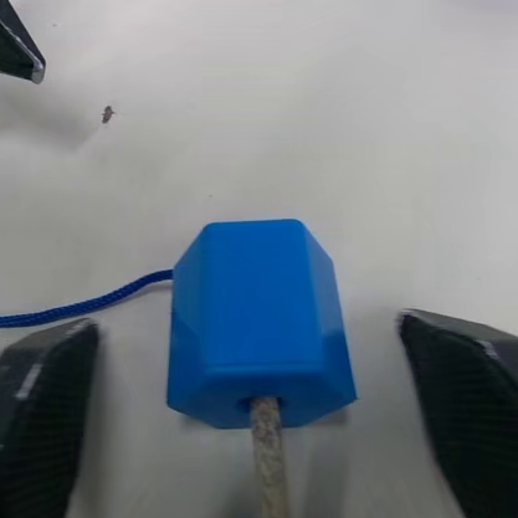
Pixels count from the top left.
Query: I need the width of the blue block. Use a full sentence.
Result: A gripper closing on the blue block needs an opening of about 3.2cm.
